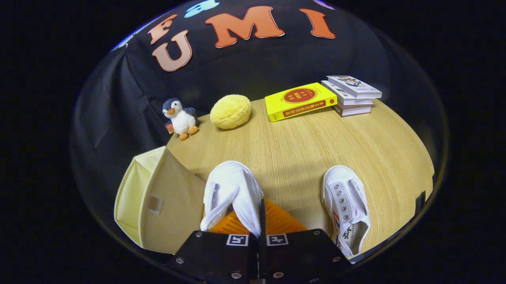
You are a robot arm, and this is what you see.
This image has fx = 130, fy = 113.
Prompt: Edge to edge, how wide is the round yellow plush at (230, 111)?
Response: 6.0 inches

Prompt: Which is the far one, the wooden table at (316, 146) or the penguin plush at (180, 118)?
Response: the penguin plush

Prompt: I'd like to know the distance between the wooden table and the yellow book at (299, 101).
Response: 8.1 inches

